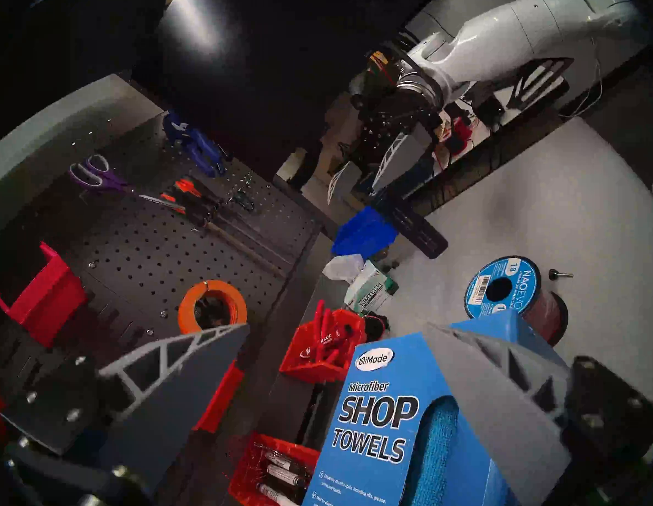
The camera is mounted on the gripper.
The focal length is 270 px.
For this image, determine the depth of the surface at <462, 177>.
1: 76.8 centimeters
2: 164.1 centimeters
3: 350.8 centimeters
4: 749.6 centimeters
1

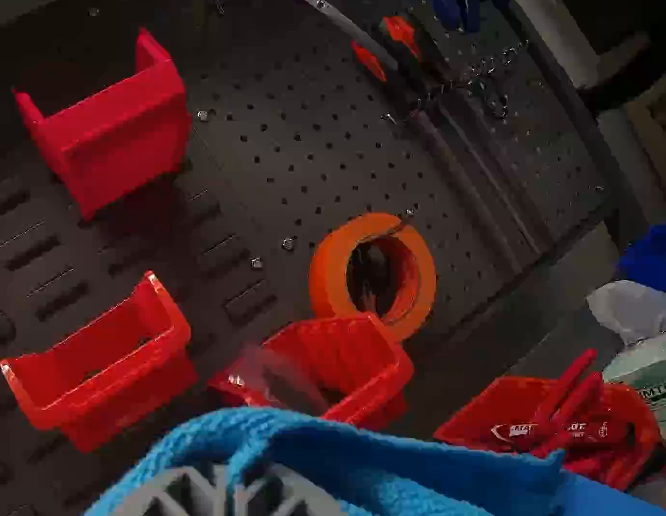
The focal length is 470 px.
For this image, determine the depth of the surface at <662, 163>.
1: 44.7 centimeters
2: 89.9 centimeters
2

